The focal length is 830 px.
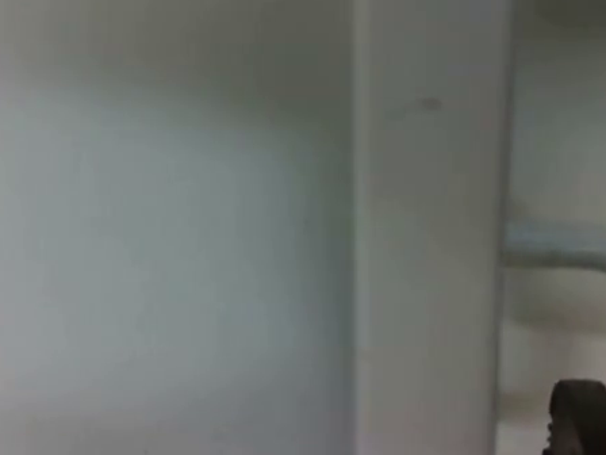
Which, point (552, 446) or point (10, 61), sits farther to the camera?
point (10, 61)

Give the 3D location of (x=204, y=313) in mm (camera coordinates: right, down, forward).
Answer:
(-18, 16, 152)

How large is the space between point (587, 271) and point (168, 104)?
2.93 inches

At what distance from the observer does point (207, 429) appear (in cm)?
15.9

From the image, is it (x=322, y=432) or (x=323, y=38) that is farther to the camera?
(x=322, y=432)

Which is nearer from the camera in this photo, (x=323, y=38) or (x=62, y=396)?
(x=323, y=38)

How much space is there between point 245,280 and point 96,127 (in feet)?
0.123

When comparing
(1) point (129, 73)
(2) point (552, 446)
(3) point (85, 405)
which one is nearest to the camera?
(2) point (552, 446)

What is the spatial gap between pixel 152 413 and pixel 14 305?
0.033 meters

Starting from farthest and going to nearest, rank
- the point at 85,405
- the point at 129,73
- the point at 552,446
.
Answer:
1. the point at 85,405
2. the point at 129,73
3. the point at 552,446

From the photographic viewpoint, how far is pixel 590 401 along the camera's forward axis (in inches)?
4.26

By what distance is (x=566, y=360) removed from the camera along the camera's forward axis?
5.50 inches

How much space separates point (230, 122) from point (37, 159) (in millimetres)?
37

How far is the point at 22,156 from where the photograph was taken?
149 mm

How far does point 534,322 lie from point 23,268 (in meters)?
0.093

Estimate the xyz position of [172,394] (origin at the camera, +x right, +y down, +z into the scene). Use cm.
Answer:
(-2.5, 3.2, 15.9)

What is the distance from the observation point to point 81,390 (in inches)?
6.40

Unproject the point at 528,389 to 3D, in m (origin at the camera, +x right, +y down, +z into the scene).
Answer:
(0.038, 0.027, 0.142)

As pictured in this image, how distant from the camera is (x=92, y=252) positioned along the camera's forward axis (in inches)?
6.00

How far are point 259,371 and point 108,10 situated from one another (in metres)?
0.069

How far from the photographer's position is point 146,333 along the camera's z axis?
0.510ft

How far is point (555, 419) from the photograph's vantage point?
116 millimetres

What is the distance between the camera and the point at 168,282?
151 millimetres
